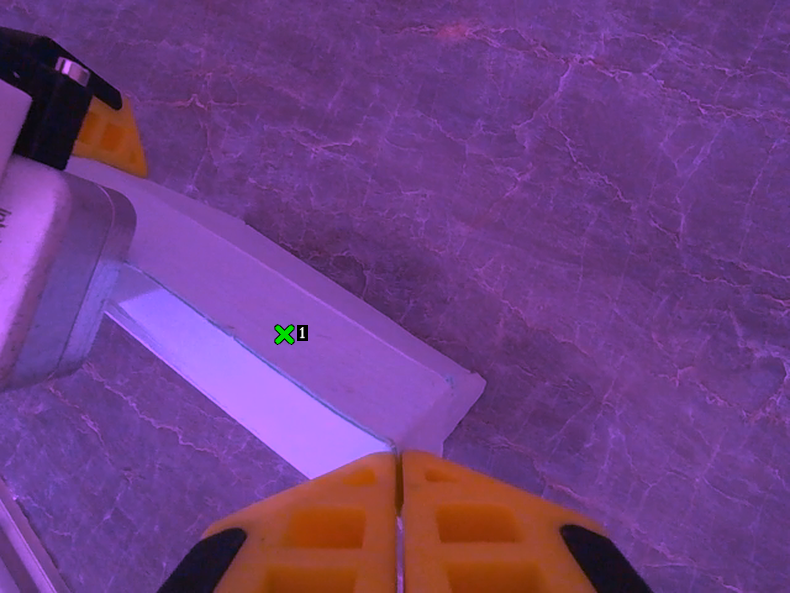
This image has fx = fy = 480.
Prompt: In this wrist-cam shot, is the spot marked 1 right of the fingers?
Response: No

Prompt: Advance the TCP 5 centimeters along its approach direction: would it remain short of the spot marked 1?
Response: No

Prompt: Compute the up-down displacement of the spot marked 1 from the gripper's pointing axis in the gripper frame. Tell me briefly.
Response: Around 1.4 centimeters up, I think.

